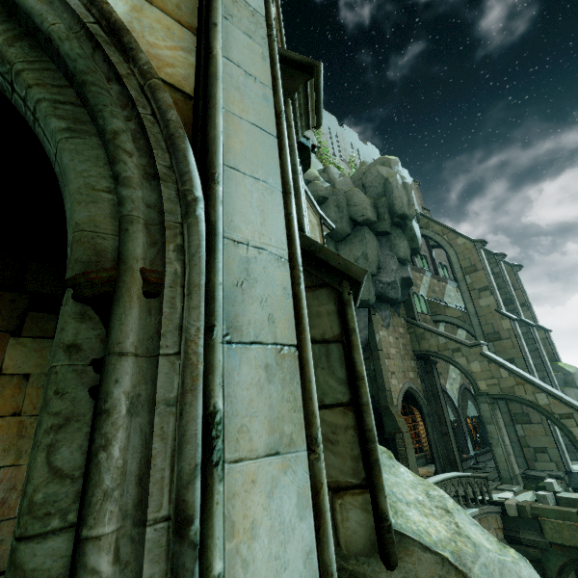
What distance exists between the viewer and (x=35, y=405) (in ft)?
18.2

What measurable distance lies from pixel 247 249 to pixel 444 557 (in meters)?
2.10

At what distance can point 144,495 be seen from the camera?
3.52 feet

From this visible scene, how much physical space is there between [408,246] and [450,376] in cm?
1102

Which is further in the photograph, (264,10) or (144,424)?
(264,10)

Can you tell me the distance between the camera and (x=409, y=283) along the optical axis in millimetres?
21735

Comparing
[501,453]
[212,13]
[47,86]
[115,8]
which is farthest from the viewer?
[501,453]

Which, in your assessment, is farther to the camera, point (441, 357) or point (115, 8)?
point (441, 357)

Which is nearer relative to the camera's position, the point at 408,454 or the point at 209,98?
the point at 209,98

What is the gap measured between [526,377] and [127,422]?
20991 mm

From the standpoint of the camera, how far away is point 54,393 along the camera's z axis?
1184mm

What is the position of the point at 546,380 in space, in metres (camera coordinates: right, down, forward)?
(18.92, 6.73, 22.46)

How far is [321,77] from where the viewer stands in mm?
3529

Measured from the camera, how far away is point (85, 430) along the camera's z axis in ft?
3.93

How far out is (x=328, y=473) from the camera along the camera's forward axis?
2025 millimetres

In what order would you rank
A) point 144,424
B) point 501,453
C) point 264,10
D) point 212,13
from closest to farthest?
point 144,424, point 212,13, point 264,10, point 501,453

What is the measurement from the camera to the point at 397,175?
22.2 m

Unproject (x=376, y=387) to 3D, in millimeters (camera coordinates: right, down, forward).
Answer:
(5518, 6212, 19426)

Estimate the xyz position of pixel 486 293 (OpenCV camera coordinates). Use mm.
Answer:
(14697, 312, 22802)

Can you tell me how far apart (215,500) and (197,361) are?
19.1 inches

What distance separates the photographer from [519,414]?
2003 cm

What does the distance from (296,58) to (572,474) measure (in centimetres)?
2571

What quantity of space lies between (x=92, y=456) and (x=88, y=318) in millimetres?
560
